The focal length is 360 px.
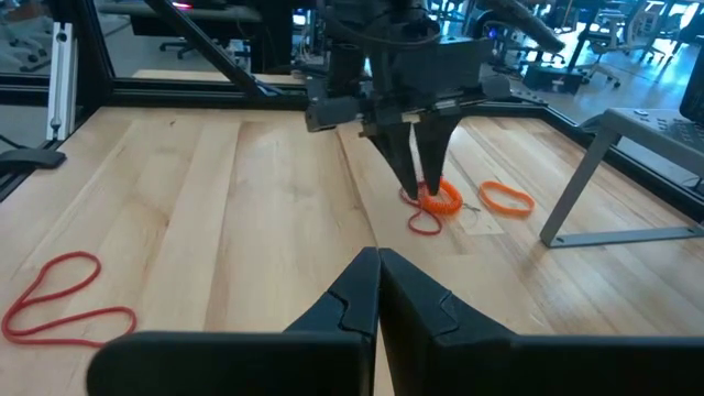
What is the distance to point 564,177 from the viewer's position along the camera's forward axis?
1.533 ft

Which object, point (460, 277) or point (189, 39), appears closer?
point (460, 277)

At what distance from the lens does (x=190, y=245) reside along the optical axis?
0.981 feet

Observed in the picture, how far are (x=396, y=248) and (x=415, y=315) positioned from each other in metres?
0.260

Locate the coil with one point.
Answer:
(442, 198)

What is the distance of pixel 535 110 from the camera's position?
2.112 feet

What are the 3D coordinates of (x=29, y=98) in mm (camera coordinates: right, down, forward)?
(-450, -143, 496)

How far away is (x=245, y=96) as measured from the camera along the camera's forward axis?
547mm

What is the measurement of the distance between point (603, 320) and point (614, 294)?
0.039 m

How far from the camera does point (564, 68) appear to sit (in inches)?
154.74

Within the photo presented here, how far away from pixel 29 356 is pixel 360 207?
0.271 meters

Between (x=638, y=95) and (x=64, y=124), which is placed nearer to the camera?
(x=64, y=124)

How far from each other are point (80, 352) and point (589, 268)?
402mm

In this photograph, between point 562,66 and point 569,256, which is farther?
point 562,66

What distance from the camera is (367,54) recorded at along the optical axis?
0.284 meters

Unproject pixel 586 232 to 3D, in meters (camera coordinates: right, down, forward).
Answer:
(0.250, 0.034, 0.371)

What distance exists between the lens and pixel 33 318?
0.231 meters

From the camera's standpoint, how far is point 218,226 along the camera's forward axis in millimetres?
323

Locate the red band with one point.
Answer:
(424, 223)
